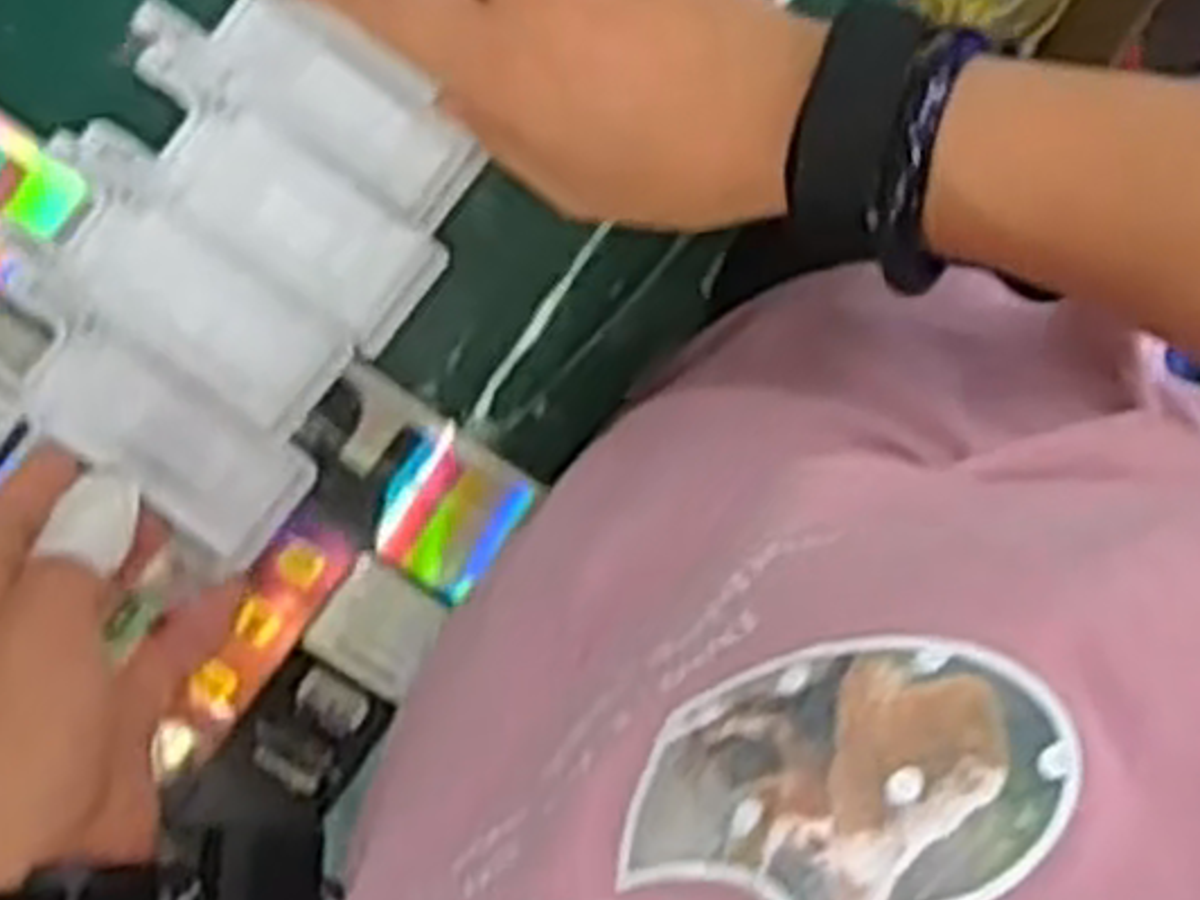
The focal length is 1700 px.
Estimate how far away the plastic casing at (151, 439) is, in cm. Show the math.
Endpoints: (46, 353), (281, 528)
Physical size: about 9.0 cm
Apparent size = sqrt((281 - 46)^2 + (528 - 353)^2) = 293 px
Distance = focal length * physical size / apparent size = 1700 * 9.0 / 293 = 52.2 cm
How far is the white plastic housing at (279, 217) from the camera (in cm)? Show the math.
Endpoints: (177, 128), (413, 310)
Physical size: about 9.0 cm
Apparent size = sqrt((413 - 177)^2 + (310 - 128)^2) = 298 px
Distance = focal length * physical size / apparent size = 1700 * 9.0 / 298 = 51.3 cm
